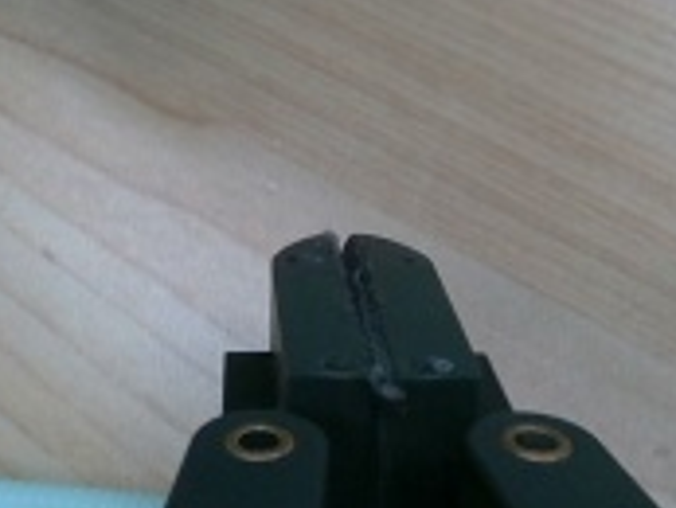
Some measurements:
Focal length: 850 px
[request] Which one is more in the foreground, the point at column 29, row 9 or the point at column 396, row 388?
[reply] The point at column 396, row 388.
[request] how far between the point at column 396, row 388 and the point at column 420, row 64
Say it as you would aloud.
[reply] Nine centimetres.
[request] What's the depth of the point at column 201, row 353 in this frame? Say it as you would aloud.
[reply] Thirteen centimetres.
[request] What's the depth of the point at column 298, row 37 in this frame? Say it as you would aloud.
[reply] Fifteen centimetres.
